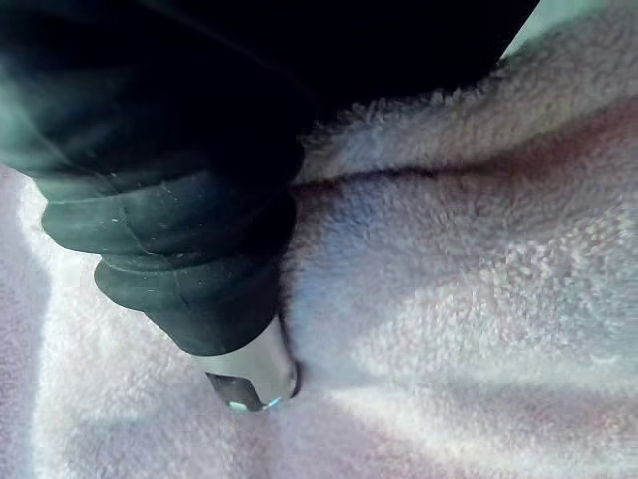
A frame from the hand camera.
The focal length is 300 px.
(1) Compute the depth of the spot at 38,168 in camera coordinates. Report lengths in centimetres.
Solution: 4.7
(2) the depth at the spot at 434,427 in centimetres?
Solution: 8.3
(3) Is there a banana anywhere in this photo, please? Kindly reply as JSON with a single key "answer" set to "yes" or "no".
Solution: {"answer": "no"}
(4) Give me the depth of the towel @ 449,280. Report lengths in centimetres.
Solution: 6.7
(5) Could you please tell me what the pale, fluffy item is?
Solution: A towel or blanket
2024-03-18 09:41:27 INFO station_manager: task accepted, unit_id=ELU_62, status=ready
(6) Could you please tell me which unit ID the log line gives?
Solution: ELU_62
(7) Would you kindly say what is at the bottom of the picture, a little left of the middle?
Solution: It is a smooth silvery tip with a dark patch on it.
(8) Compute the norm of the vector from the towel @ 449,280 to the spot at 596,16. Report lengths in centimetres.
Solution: 7.0
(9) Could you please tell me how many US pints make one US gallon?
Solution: There are 8 US pints in one US gallon.
